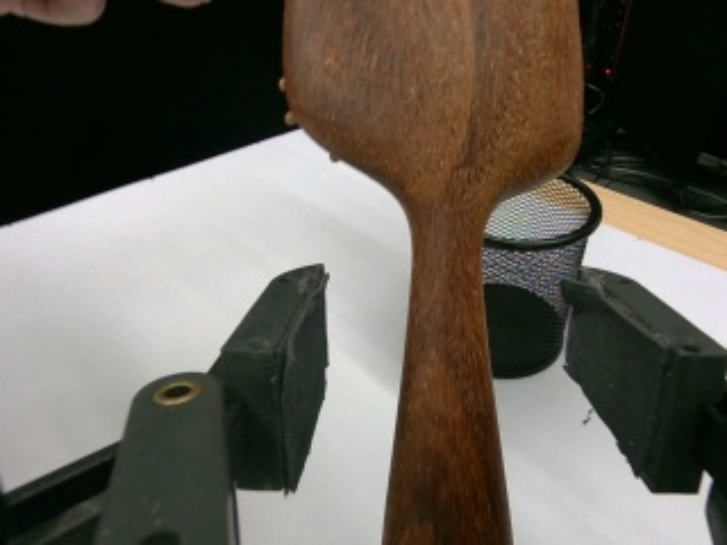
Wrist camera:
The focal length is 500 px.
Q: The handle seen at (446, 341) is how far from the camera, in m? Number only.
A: 0.109
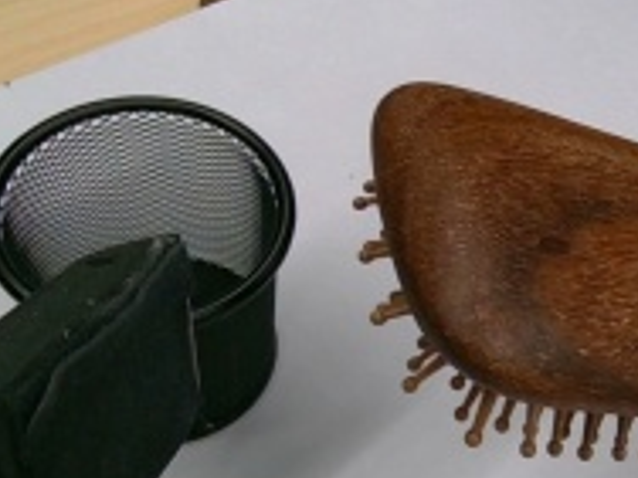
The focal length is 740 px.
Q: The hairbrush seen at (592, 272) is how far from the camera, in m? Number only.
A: 0.123
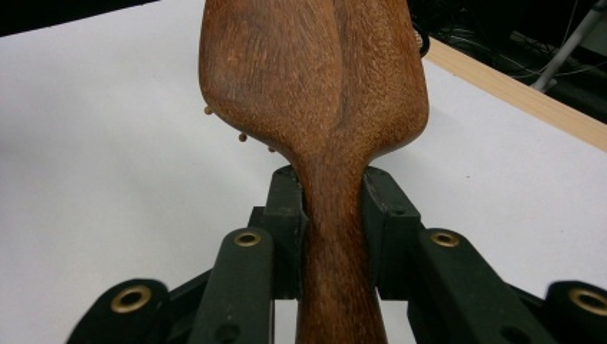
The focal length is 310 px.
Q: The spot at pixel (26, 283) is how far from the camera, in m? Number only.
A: 0.211
